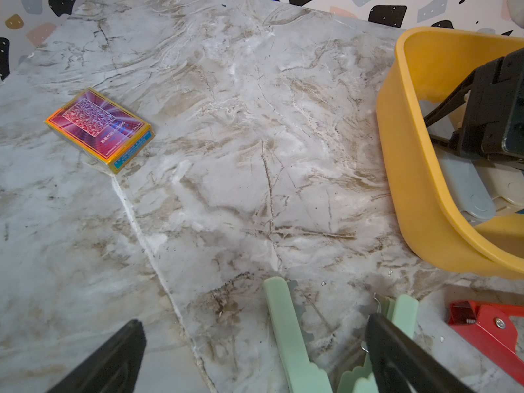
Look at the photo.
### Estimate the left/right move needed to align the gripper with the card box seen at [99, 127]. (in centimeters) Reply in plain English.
It comes to 15.5 centimetres to the left.

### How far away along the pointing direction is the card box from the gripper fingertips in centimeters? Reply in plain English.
17.2 centimetres or so.

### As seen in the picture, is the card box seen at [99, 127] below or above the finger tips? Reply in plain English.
The card box seen at [99, 127] appears above the finger tips in the picture.

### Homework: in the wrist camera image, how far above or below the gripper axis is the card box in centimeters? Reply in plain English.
It's 5.2 centimetres up.

